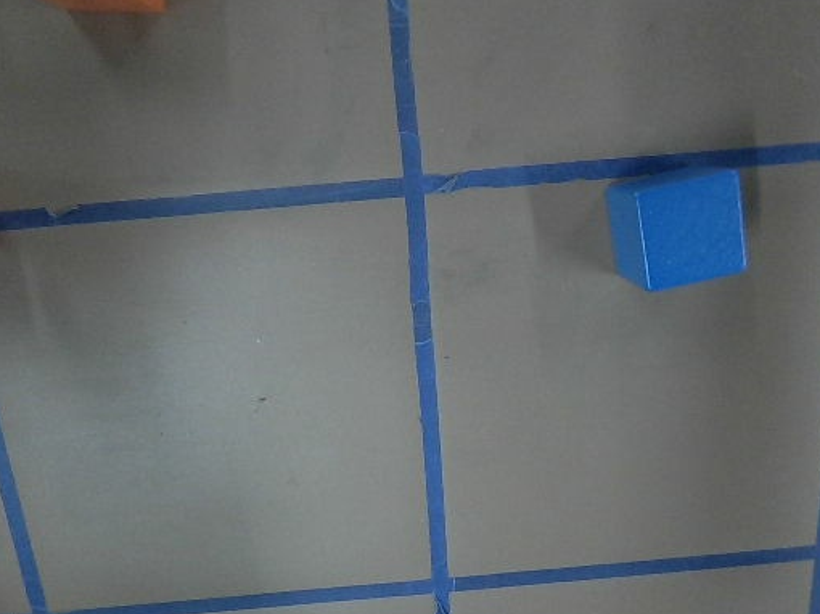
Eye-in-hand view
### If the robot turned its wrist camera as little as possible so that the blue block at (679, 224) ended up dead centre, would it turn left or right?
Right

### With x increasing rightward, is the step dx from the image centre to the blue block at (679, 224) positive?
Yes

